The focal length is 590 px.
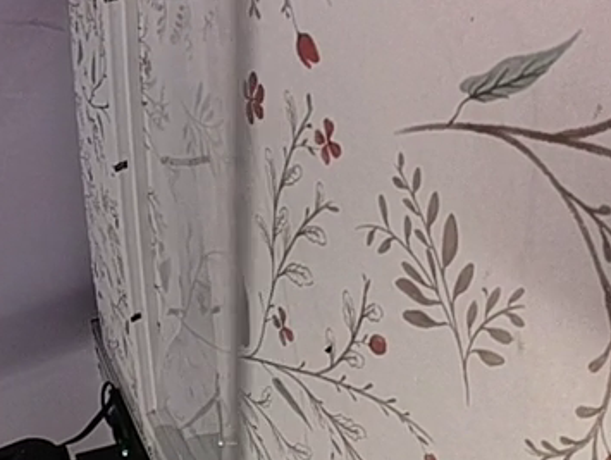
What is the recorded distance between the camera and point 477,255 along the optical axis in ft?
0.383

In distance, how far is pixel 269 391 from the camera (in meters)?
0.227

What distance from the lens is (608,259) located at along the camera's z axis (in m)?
0.089

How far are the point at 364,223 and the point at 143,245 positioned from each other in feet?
0.814

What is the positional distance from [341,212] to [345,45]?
1.75 inches

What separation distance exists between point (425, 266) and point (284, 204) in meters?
0.066

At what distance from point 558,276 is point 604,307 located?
1.1 centimetres

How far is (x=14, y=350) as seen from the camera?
663mm

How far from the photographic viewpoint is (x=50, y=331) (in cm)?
68.0

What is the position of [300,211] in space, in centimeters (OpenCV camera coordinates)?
(-0.2, -0.6, 17.9)

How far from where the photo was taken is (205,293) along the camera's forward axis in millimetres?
272

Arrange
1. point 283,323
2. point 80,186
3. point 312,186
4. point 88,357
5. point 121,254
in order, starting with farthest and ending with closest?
point 88,357 > point 80,186 > point 121,254 > point 283,323 > point 312,186

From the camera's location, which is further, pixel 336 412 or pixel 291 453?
pixel 291 453

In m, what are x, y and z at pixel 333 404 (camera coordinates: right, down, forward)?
(0.009, 0.055, 0.181)

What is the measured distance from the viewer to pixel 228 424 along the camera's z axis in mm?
282

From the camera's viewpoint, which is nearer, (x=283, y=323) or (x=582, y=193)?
(x=582, y=193)

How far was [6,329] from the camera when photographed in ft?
2.120

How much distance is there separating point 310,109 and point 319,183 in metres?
0.021

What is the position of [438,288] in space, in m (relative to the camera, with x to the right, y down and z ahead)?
(0.030, 0.013, 0.129)

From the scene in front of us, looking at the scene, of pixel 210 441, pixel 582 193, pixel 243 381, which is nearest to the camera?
pixel 582 193

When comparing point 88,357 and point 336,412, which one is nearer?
point 336,412

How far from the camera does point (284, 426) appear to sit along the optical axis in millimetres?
219

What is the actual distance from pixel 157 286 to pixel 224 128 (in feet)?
0.552
